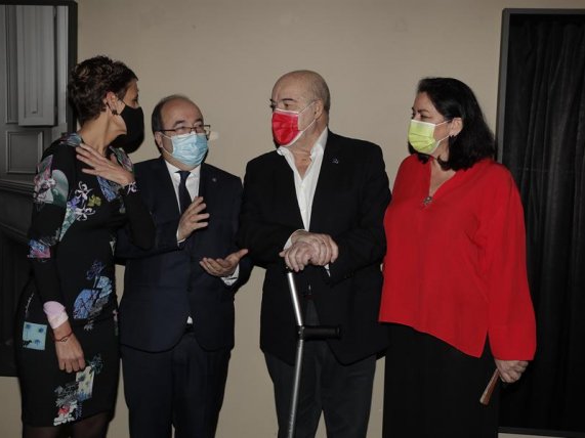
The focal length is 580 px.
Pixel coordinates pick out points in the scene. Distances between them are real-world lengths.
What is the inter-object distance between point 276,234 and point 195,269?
1.36ft

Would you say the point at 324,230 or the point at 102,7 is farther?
the point at 102,7

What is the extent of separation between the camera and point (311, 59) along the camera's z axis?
2.80 m

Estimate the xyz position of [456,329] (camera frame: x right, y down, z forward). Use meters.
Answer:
(0.58, 0.39, 2.06)

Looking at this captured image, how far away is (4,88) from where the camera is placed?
2795 mm

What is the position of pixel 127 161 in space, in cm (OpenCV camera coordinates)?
(-66, -23, 231)

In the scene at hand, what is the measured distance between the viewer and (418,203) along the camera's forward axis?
2145mm

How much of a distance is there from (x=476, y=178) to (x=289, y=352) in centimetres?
94

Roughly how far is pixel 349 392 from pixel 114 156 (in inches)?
50.7

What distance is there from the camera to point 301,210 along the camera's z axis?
2.25m

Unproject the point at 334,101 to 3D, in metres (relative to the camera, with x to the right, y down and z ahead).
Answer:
(0.20, -0.57, 2.81)

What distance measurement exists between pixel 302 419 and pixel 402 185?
1006mm

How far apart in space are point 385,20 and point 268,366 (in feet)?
5.51

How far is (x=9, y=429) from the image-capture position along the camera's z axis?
3020 mm

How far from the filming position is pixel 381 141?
9.27ft

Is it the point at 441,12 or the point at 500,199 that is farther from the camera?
the point at 441,12

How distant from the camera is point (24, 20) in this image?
2.79 meters

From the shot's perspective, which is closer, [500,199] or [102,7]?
[500,199]

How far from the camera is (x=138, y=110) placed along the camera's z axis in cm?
218

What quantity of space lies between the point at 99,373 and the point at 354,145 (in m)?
1.29

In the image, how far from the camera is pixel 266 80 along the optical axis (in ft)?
9.29
